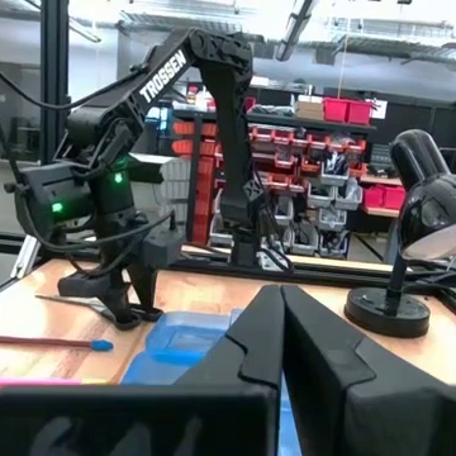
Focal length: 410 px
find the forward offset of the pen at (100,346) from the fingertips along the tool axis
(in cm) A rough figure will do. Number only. 30
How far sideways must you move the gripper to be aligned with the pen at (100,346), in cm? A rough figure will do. left: 17
